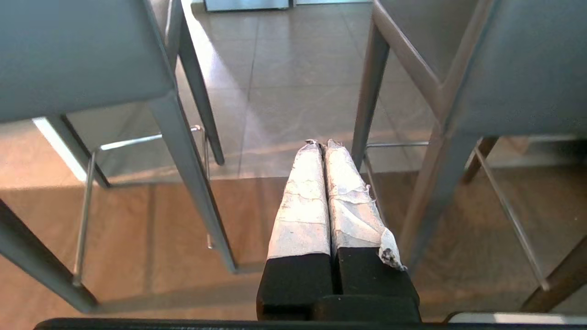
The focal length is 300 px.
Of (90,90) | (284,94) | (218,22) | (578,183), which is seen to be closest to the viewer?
(90,90)

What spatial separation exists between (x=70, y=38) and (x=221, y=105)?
3.348 feet

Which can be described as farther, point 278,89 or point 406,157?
point 278,89

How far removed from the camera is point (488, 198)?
3.003 feet

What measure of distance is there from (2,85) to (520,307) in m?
1.029

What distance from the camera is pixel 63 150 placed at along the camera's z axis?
2.992ft

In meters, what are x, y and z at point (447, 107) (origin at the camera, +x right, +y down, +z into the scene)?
(0.167, -0.069, 0.319)

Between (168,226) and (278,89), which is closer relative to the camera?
(168,226)

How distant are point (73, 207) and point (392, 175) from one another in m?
1.036

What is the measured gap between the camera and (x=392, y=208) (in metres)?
0.903

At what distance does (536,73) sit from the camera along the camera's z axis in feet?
0.901

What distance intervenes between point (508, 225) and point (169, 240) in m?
0.972

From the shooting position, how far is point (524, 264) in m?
0.766

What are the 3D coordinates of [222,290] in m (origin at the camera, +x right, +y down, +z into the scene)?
(-0.178, 0.299, 0.741)

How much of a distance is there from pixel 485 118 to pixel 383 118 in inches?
36.65

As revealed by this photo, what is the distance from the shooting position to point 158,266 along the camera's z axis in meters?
0.788

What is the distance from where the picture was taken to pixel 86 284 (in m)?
0.757

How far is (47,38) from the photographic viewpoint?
31.7cm

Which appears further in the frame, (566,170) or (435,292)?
(566,170)

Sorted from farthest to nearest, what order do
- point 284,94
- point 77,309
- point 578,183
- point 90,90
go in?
point 284,94 > point 578,183 > point 77,309 > point 90,90

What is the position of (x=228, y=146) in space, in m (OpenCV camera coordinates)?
(-0.247, -0.090, 1.123)

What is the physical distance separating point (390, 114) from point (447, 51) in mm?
864

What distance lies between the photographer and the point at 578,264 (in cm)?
53.6
